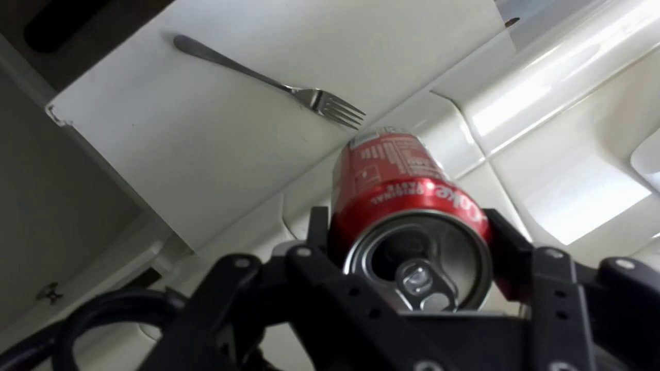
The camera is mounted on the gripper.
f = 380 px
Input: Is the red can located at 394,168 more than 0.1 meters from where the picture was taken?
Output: Yes
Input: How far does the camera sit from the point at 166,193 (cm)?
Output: Approximately 37.6 centimeters
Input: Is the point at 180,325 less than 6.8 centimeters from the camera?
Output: No
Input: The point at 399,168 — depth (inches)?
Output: Approximately 5.9 inches
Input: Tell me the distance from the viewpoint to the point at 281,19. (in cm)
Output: Approximately 33.1 centimeters
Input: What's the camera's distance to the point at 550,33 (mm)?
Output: Approximately 263 millimeters
